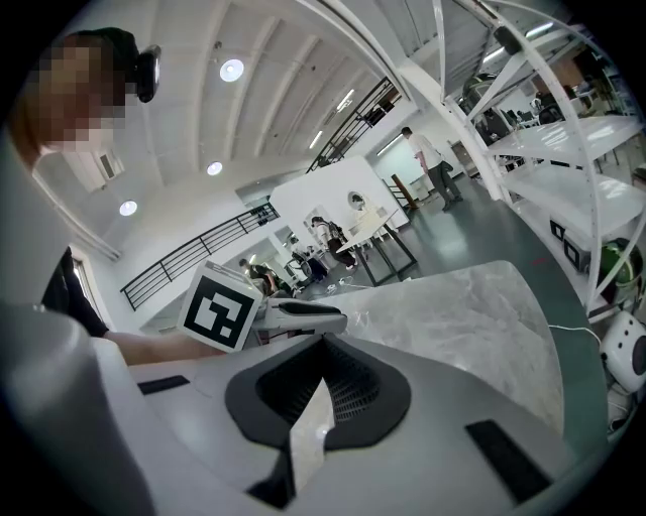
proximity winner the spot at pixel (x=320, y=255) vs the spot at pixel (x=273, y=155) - the spot at pixel (x=320, y=255)
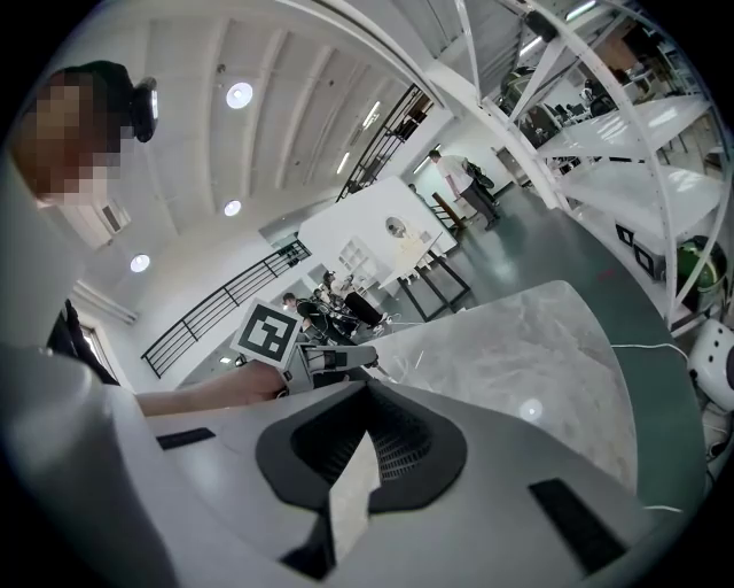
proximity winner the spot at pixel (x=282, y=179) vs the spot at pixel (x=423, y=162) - the spot at pixel (x=423, y=162)
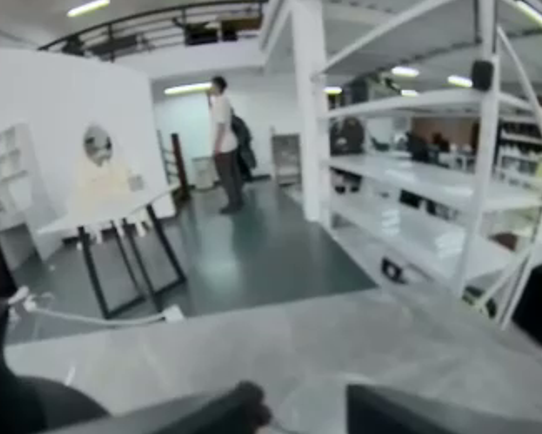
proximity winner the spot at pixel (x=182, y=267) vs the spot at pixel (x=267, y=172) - the spot at pixel (x=182, y=267)
